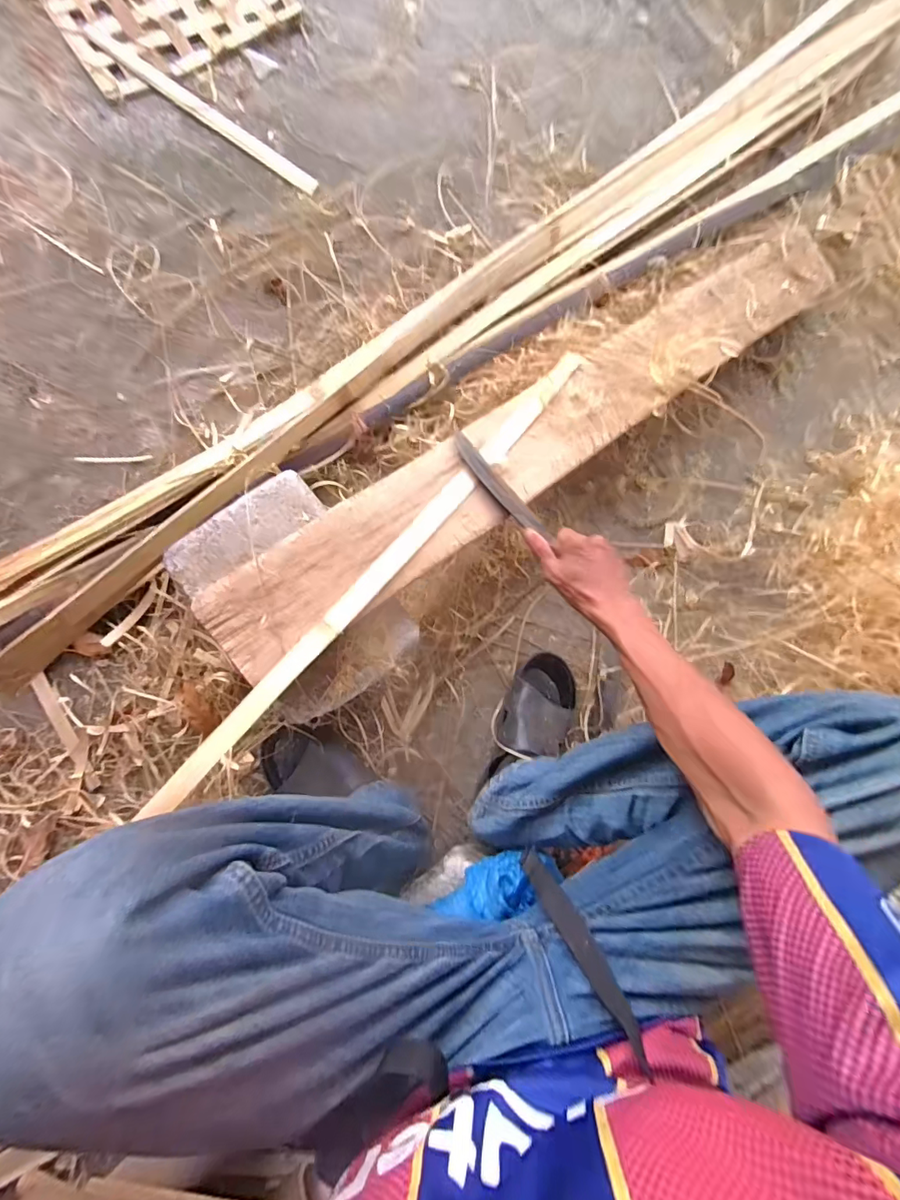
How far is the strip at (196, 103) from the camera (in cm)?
70.8
